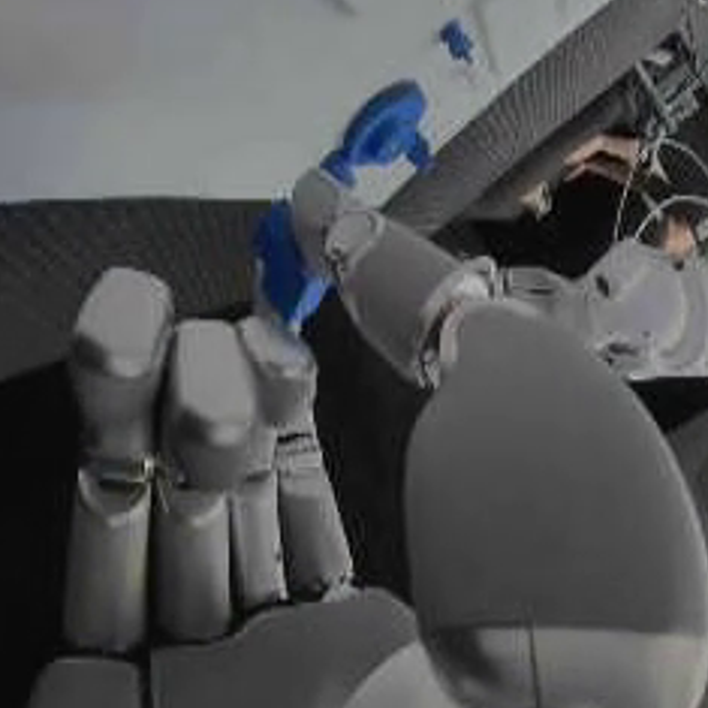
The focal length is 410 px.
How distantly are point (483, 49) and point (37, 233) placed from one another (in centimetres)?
28.3

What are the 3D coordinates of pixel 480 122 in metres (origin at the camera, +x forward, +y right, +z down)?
(0.396, 0.135, -0.200)

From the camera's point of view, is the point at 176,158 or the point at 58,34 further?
the point at 176,158

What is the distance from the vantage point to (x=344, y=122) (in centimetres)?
23.4

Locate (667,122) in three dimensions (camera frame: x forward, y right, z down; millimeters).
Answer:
(908, 918, -549)

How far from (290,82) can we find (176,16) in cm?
7.3

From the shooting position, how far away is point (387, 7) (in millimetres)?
160

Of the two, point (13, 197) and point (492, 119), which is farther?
point (492, 119)

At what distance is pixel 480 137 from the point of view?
0.439 meters

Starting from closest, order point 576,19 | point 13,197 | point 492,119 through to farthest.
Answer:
point 13,197 → point 576,19 → point 492,119

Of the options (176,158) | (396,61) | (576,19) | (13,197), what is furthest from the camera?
(576,19)

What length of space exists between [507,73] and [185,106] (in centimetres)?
28.6

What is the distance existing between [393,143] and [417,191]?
25.2cm

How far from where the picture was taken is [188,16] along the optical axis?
0.361 feet

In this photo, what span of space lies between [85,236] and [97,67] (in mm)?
85

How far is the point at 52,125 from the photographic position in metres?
0.106

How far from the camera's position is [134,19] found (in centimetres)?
9.8

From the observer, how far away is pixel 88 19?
87 millimetres

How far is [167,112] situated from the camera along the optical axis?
0.140 meters

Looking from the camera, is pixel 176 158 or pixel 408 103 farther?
pixel 408 103

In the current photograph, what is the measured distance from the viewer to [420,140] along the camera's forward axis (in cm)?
30.7

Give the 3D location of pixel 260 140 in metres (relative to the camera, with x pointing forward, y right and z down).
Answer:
(0.198, -0.049, -0.090)

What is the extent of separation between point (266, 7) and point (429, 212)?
52.8cm
